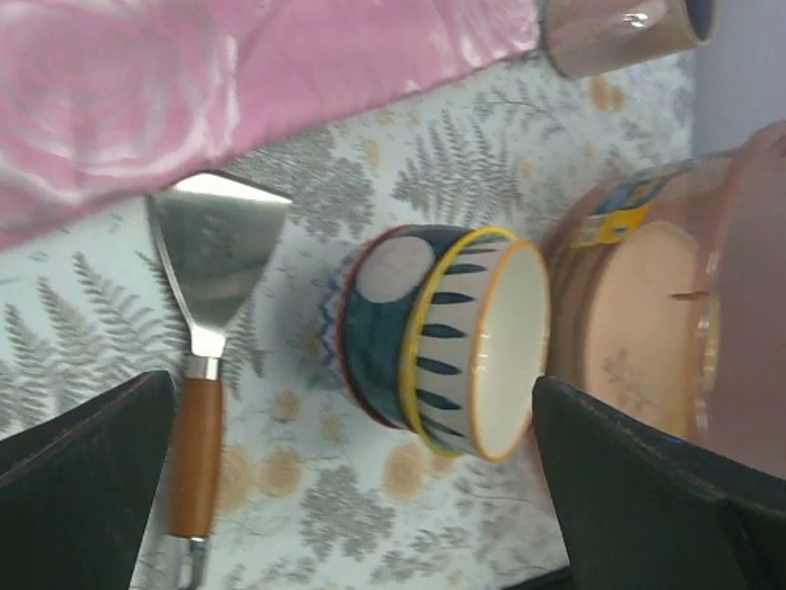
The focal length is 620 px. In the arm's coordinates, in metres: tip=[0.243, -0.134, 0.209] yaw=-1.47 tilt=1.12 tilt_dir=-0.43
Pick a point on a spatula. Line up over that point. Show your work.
Spatula: at (217, 223)
Spot straight below the gripper: (58, 356)
Error right in the picture: about 0.076 m
Error up in the picture: about 0.069 m
Picture right, in the arm's axes = (cos(yaw), sin(yaw)) = (cos(-1.47), sin(-1.47)) = (0.101, -0.995)
Picture up, in the arm's axes = (-sin(yaw), cos(yaw)) = (0.995, 0.101)
Move = error right * picture right + error up * picture up = 0.076 * (0.101, -0.995) + 0.069 * (0.995, 0.101) = (0.076, -0.069) m
Target = tip + move = (0.243, -0.134) + (0.076, -0.069) = (0.319, -0.203) m
Length of the move = sqrt(0.076^2 + (-0.069)^2) = 0.103 m
Lined up already (within 0.02 m)? 0.103 >= 0.02, so no
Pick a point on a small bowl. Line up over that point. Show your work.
Small bowl: at (479, 331)
Spot straight below the gripper: (58, 356)
Error right in the picture: about 0.120 m
Error up in the picture: about 0.013 m
Picture right, in the arm's axes = (cos(yaw), sin(yaw)) = (cos(-1.47), sin(-1.47)) = (0.101, -0.995)
Picture up, in the arm's axes = (-sin(yaw), cos(yaw)) = (0.995, 0.101)
Move = error right * picture right + error up * picture up = 0.120 * (0.101, -0.995) + 0.013 * (0.995, 0.101) = (0.025, -0.118) m
Target = tip + move = (0.243, -0.134) + (0.025, -0.118) = (0.268, -0.252) m
Length of the move = sqrt(0.025^2 + (-0.118)^2) = 0.121 m
Lined up already (within 0.02 m)? 0.121 >= 0.02, so no
